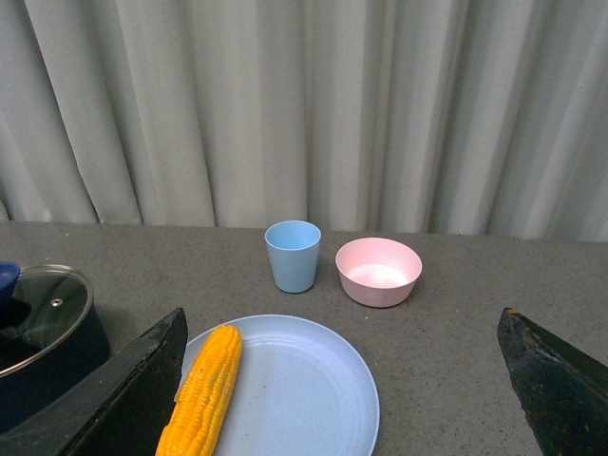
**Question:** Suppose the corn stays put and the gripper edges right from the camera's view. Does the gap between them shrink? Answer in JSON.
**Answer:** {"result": "no"}

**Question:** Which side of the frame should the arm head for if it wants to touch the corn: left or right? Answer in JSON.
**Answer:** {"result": "left"}

